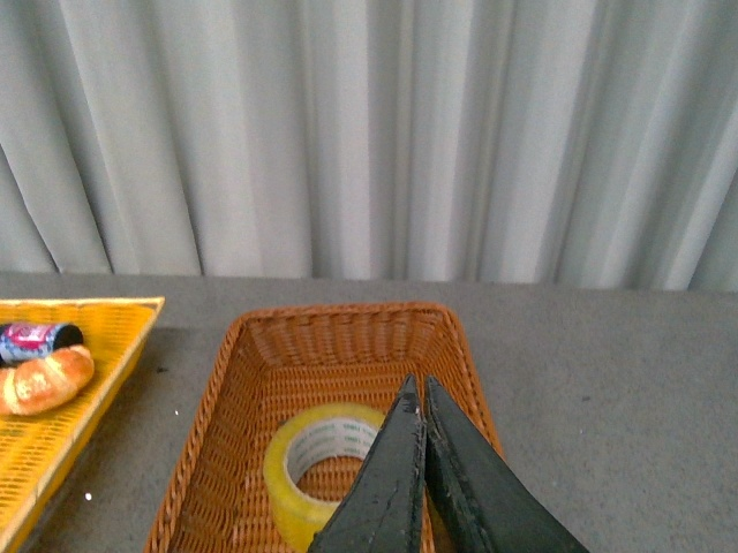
Question: Tell me the distance between the camera and the tape at (309, 460). Give it in cm. Just the number.
Answer: 38.8

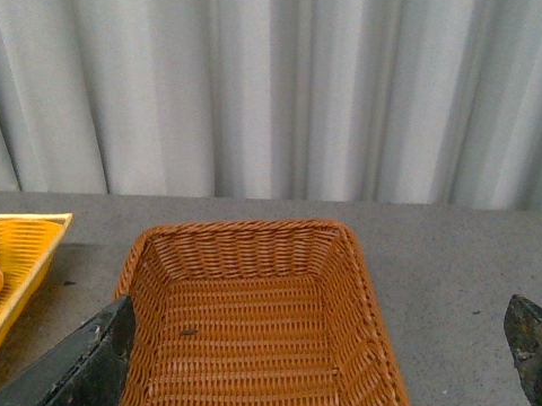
Question: Tell me the distance between the camera and the basket at (250, 346). Give it in cm. Just the number.
Answer: 43.5

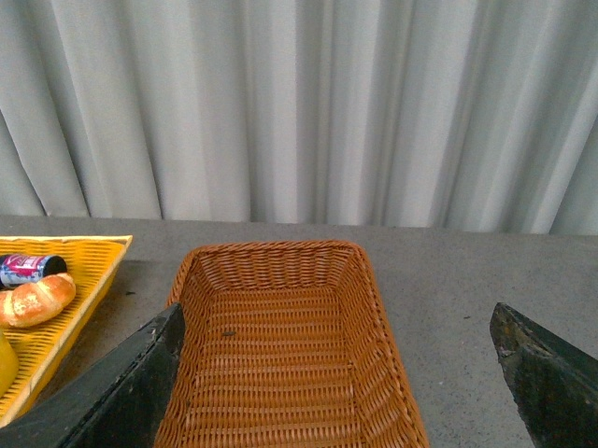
Question: Tell me the distance between the camera and the brown rectangular wicker basket at (281, 374). Give it in cm. Just the number.
Answer: 40.0

